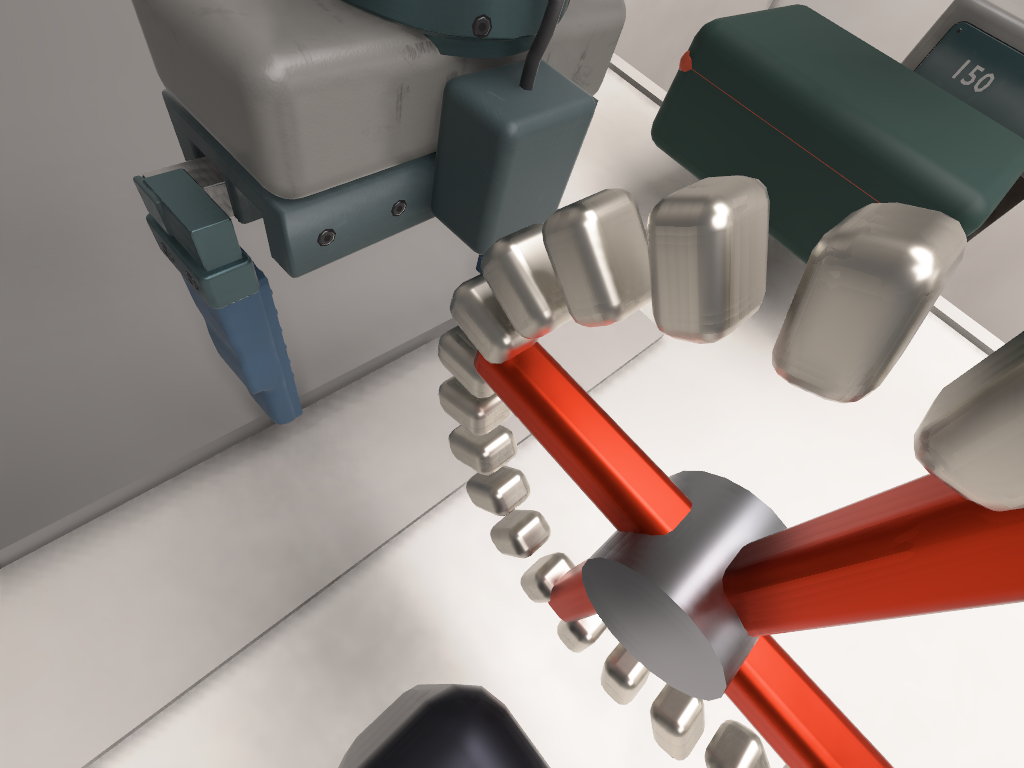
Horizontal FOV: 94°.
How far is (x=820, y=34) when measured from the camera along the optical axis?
0.29m

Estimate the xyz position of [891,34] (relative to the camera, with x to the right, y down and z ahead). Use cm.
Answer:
(114.3, -105.3, 144.0)

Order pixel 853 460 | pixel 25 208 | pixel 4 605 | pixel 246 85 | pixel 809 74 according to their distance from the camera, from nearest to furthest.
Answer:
1. pixel 246 85
2. pixel 4 605
3. pixel 25 208
4. pixel 809 74
5. pixel 853 460

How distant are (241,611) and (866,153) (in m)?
0.34

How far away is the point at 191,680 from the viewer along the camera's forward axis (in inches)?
6.11

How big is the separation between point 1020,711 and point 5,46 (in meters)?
0.63

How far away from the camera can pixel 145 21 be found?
9.0cm

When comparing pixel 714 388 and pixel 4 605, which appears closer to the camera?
pixel 4 605

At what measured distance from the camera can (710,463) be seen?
0.831 feet

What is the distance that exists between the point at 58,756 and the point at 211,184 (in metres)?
0.17

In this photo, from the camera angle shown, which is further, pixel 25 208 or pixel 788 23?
pixel 788 23

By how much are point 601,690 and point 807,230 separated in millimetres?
262

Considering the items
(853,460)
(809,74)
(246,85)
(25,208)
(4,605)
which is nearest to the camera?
(246,85)

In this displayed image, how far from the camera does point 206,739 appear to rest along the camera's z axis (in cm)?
15.2

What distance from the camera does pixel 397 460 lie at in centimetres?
21.0

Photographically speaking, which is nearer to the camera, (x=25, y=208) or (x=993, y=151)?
(x=25, y=208)

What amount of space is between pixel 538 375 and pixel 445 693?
0.161 ft

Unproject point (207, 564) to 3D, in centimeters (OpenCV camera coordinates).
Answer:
(-11.0, 6.5, 17.3)

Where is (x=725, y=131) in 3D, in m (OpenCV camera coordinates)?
(0.125, -0.148, 0.281)

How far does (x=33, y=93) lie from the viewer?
10.20 inches

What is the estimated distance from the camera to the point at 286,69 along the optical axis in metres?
0.08

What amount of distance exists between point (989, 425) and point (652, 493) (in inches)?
1.80

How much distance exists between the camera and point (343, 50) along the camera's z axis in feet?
0.28
